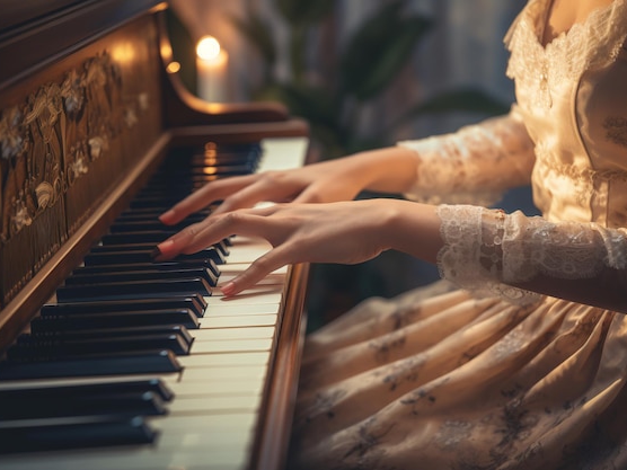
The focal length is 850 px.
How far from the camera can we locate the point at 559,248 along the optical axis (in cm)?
114

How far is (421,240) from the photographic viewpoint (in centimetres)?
119

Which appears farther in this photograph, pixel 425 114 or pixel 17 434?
pixel 425 114

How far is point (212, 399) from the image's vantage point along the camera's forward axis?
947 mm

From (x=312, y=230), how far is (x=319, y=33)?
8.15ft

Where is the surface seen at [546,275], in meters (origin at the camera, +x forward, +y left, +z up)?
(1.15, -0.31, -0.05)

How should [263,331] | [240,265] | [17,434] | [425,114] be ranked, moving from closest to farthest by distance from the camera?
[17,434]
[263,331]
[240,265]
[425,114]

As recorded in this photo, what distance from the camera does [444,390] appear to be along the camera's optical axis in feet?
4.20

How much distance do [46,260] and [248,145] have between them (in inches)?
31.6

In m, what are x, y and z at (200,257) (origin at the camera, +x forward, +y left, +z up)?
(1.31, 0.18, -0.03)

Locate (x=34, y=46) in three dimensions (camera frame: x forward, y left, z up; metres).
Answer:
(1.13, 0.37, 0.25)

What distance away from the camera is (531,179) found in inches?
62.7

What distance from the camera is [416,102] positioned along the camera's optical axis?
351 centimetres

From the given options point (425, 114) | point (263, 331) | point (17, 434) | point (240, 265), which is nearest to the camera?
point (17, 434)

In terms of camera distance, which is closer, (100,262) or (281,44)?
(100,262)

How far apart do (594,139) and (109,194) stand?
842 mm

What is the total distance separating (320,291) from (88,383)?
7.84 ft

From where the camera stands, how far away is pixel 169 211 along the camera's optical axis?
1488 mm

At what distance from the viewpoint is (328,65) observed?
3527 mm

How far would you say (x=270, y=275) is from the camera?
4.23 feet

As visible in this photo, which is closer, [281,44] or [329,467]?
[329,467]

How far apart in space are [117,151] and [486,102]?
5.83 ft

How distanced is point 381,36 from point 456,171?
1.59 meters
